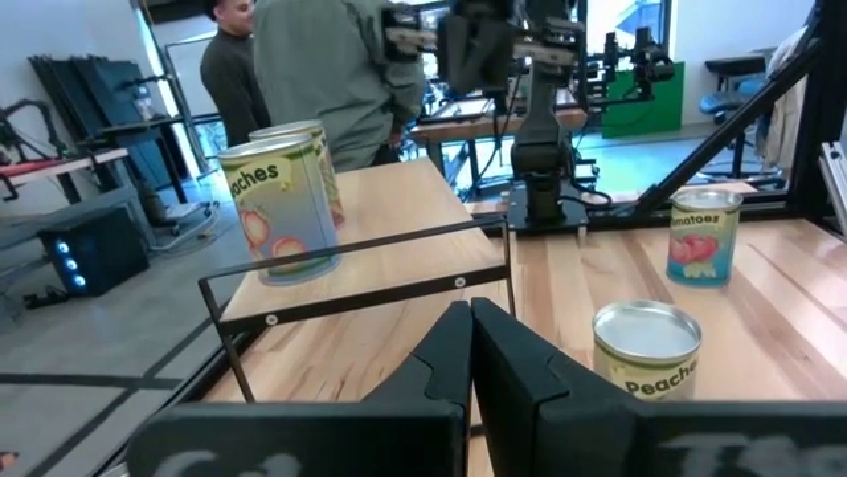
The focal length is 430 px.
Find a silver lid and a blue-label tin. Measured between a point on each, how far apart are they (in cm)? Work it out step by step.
Silver lid: pixel (645, 330), depth ≈ 29.3 cm
Blue-label tin: pixel (704, 211), depth ≈ 45.7 cm
Difference in the image plane ≈ 17.6 cm
Depth difference = 45.7 - 29.3 = 16.4 cm
Distance = √(difference in the image plane² + depth difference²) = √(17.6² + 16.4²) = 24.1 cm
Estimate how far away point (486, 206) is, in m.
0.807
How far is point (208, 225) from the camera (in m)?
3.706
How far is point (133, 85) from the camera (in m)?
3.714
